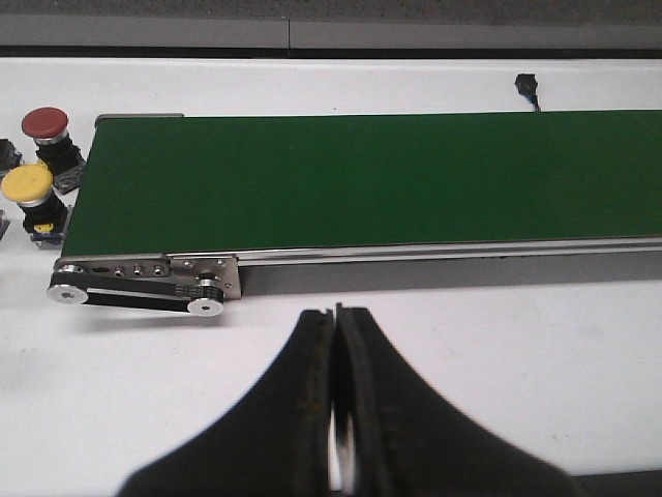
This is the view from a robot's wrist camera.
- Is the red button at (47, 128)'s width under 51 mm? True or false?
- True.
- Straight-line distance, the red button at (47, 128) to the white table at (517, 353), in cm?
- Approx. 44.5 cm.
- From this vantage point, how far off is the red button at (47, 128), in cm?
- Approx. 44.5 cm.
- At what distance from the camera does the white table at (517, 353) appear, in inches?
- Approx. 16.7 in.
